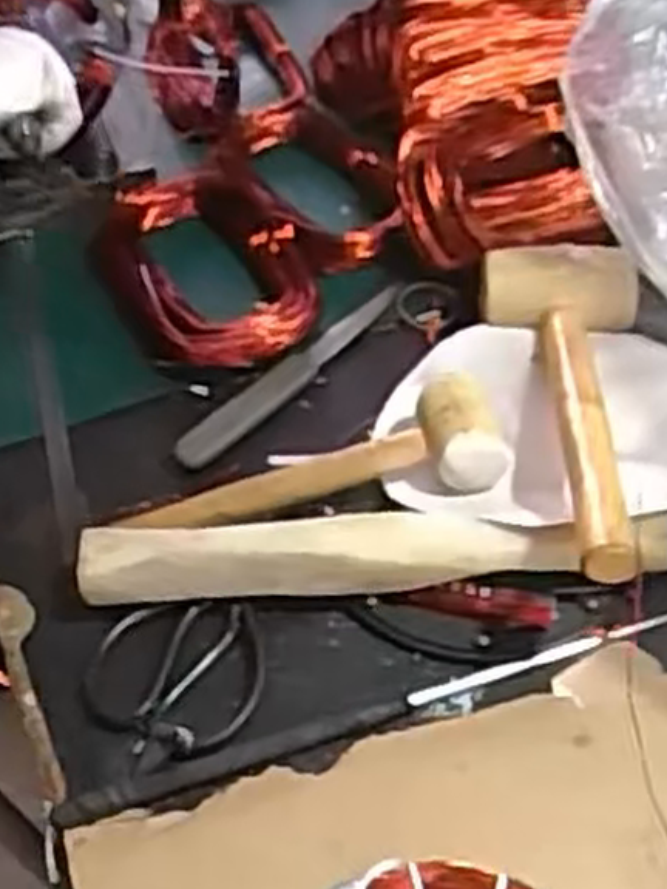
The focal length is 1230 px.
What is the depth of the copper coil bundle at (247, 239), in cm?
87.7
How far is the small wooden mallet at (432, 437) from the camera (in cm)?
74.2
